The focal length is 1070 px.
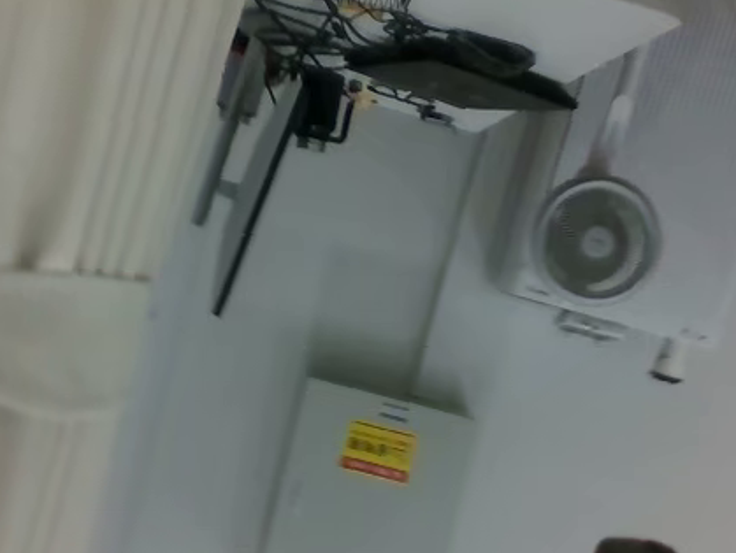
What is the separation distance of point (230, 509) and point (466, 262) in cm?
101.8

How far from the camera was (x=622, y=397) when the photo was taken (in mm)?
3121

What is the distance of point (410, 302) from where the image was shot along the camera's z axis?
312.4 cm

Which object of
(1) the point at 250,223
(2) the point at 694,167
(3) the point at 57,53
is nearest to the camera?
(3) the point at 57,53

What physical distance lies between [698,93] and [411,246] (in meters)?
0.849

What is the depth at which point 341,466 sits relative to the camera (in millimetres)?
3120

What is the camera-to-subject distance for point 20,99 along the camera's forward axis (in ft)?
2.228

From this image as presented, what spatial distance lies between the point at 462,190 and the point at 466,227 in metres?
0.106

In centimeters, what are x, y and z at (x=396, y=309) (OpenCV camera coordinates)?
(8.2, 9.8, 312.5)

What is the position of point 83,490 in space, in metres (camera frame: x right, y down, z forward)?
(-0.210, 0.159, 0.774)

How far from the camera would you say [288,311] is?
10.279ft

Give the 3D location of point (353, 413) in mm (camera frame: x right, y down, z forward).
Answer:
(-40, 401, 3112)

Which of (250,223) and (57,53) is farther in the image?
(250,223)

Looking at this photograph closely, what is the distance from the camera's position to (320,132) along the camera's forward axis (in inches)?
85.62

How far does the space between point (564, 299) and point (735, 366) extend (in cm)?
59.6

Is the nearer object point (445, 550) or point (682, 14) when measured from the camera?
point (682, 14)

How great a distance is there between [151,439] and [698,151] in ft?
5.650

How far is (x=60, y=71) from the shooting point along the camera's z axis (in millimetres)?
682

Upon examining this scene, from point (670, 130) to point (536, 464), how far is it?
1.002m

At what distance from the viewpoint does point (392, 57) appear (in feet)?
5.649

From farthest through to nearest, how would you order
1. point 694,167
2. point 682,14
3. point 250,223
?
point 694,167 → point 250,223 → point 682,14

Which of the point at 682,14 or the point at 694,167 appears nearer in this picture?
the point at 682,14

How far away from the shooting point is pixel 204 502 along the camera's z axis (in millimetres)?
3170
